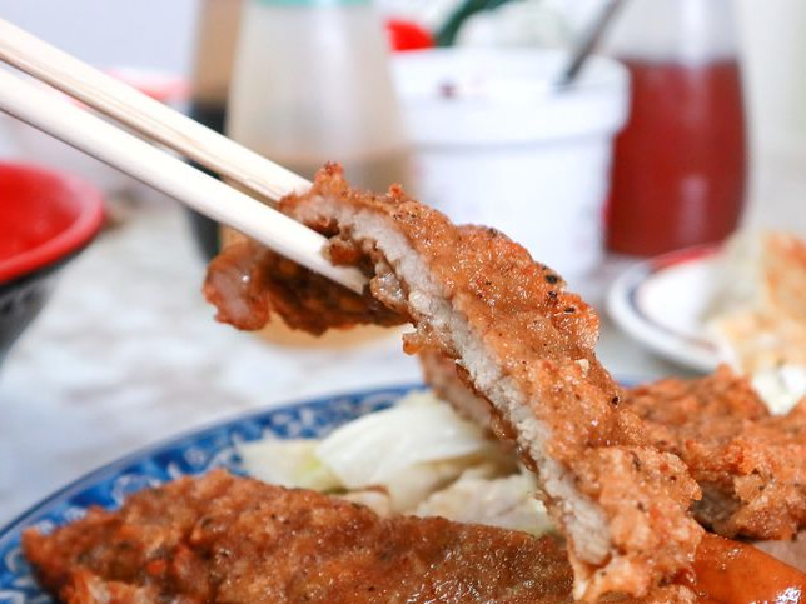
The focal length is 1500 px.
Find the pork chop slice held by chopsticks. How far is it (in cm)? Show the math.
Location: (493, 359)
Endpoints: (290, 198), (697, 539)
Apparent size = √((697 - 290)² + (539 - 198)²) = 531 px
Actual size ≈ 8.8 cm
Distance from the camera = focal length · actual size / apparent size = 1500 · 8.8 / 531 = 24.9 cm
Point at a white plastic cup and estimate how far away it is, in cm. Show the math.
Location: (516, 145)
Endpoints: (403, 53), (602, 216)
Apparent size = √((602 - 403)² + (216 - 53)²) = 257 px
Actual size ≈ 8.7 cm
Distance from the camera = focal length · actual size / apparent size = 1500 · 8.7 / 257 = 50.8 cm
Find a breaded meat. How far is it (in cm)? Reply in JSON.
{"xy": [408, 594], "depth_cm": 26.6}
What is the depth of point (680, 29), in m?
0.541
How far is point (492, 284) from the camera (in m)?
0.256
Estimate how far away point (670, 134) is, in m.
0.553
